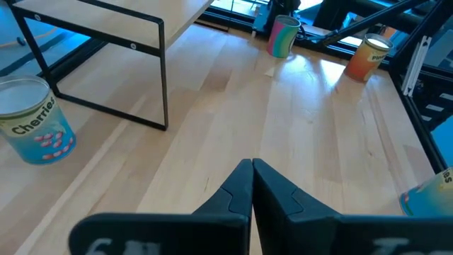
When a scanner sweeps this picture from top to bottom, does it reach the pale lid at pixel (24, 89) later than the black metal bracket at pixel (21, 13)? Return JSON.
Answer: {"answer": "yes"}
If this photo were rotated 180 degrees, which would then sit nearer the top edge, the pale lid or the black metal bracket? Return JSON.
Answer: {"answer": "the pale lid"}
To keep the black metal bracket in the shot while discarding one half, right or left, which half goes? Return JSON.
Answer: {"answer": "right"}
